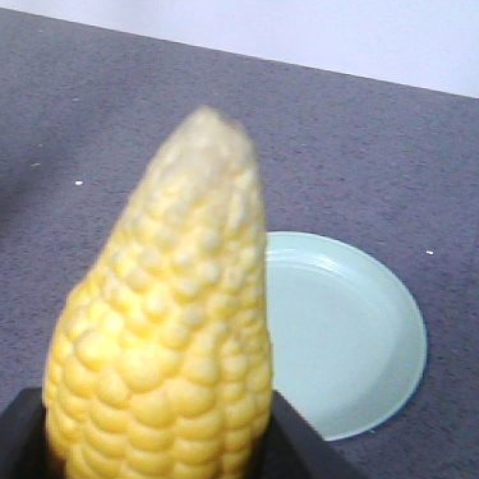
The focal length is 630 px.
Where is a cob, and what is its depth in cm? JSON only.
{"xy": [157, 386], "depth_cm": 9.3}
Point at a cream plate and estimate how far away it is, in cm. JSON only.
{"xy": [348, 330], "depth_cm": 51.5}
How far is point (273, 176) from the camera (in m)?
0.64
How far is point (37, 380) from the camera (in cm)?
51.6
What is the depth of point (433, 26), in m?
0.67
